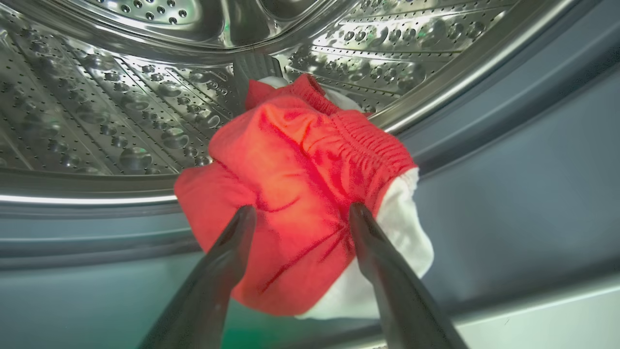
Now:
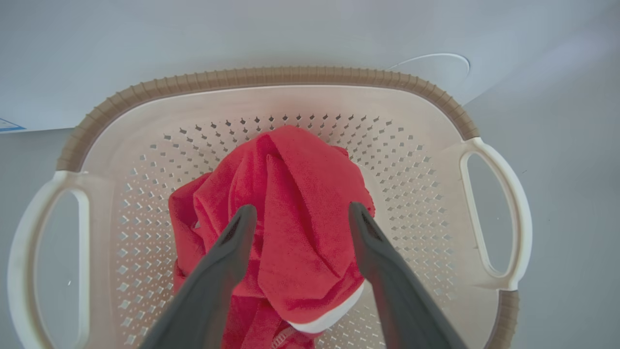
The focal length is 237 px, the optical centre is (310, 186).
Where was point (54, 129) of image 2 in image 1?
out of view
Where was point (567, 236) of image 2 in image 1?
out of view
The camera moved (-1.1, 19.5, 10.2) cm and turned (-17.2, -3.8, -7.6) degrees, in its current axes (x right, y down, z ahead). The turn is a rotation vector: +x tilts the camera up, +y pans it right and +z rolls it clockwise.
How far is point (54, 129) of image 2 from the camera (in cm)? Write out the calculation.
Same point in image 1: out of view, so can't triangulate
Estimated depth ≈ 27.8 cm
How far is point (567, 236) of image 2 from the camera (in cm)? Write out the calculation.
Same point in image 1: out of view, so can't triangulate
Estimated depth ≈ 40.6 cm
